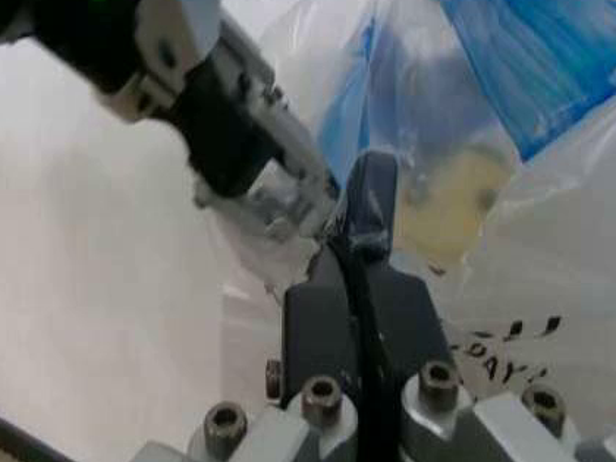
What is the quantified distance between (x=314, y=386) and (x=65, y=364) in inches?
27.69

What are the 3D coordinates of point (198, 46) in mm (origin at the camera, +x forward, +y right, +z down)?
(151, -35, -44)

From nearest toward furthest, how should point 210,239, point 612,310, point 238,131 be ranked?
point 238,131
point 612,310
point 210,239

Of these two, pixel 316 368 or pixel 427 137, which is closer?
pixel 316 368

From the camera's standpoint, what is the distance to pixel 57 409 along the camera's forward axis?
71.8cm

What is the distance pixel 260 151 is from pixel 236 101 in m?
0.016

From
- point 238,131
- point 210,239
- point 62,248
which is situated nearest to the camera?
point 238,131

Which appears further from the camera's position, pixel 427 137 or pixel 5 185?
pixel 5 185

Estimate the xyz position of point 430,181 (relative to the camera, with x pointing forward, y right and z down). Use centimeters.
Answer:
(35.7, 9.0, -2.7)

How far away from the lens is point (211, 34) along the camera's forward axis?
15.8 cm

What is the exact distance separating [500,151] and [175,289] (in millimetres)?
363

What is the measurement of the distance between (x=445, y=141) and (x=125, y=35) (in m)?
0.251

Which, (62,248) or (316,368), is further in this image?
(62,248)

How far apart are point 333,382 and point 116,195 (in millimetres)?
524

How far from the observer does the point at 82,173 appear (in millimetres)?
581

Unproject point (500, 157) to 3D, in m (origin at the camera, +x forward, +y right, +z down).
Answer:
(0.330, 0.132, -0.037)

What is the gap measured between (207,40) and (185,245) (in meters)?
0.379

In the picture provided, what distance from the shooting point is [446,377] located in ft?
0.304

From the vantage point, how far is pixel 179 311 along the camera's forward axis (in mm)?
541

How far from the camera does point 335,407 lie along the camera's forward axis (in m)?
0.086

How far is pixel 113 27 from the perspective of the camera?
0.149 metres

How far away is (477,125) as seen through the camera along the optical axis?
335 millimetres

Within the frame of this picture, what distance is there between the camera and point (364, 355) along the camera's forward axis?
4.14 inches
